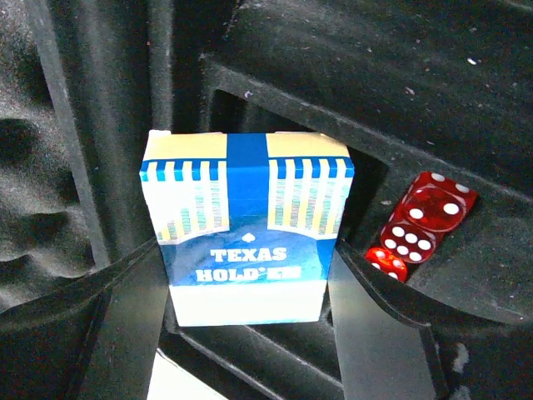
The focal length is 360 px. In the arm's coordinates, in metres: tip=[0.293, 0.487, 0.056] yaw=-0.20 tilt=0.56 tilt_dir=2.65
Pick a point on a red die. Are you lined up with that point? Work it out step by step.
Red die: pixel (435, 206)
Where the gripper would land: (249, 243)
Offset right in the picture ≈ 0.060 m
Offset up in the picture ≈ 0.036 m
Picture right, in the arm's axes = (cos(yaw), sin(yaw)) = (cos(-0.20), sin(-0.20)) = (0.980, -0.199)
Picture up, in the arm's axes = (-sin(yaw), cos(yaw)) = (0.199, 0.980)
Move = offset right × picture right + offset up × picture up = 0.060 × (0.980, -0.199) + 0.036 × (0.199, 0.980) = (0.066, 0.023) m
Goal = tip + move = (0.293, 0.487) + (0.066, 0.023) = (0.359, 0.510) m
Distance to move = √(0.066² + 0.023²) = 0.070 m
Lined up (within 0.02 m)? 0.070 ≥ 0.02, so no
